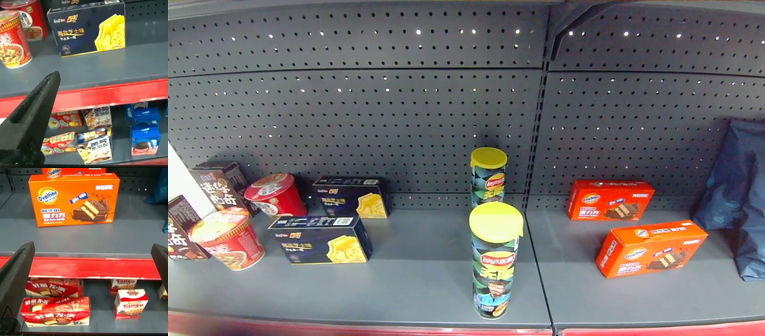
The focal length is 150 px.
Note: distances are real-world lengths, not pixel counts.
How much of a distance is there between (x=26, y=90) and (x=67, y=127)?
33.4 centimetres

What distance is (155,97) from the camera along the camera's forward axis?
26.9 centimetres

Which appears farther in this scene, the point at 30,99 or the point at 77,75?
the point at 77,75

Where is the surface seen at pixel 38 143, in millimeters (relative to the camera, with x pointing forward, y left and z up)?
(90, 25, -33)

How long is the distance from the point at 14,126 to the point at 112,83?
8.42 inches

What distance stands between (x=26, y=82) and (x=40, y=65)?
0.058 metres

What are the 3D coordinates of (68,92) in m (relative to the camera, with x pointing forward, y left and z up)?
(0.278, 0.027, -0.015)

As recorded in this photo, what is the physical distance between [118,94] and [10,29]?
0.237 meters

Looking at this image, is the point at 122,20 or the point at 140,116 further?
the point at 140,116

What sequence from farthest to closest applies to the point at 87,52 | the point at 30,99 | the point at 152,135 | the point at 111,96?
1. the point at 152,135
2. the point at 87,52
3. the point at 111,96
4. the point at 30,99

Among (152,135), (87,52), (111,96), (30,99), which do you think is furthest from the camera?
(152,135)

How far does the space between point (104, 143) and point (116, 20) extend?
366 mm

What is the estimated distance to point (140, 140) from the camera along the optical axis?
0.469 m

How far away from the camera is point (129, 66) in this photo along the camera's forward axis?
0.984 feet

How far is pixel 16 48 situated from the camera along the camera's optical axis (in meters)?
0.334

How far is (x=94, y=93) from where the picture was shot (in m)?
0.273

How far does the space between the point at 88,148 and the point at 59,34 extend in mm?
353

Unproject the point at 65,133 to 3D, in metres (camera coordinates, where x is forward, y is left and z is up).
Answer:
(0.572, 0.065, -0.182)

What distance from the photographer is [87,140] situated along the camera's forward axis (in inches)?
18.98

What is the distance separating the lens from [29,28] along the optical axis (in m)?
0.417

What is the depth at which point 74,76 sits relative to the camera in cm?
30.0

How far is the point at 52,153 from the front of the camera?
1.771 feet

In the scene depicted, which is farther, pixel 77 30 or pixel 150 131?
pixel 150 131
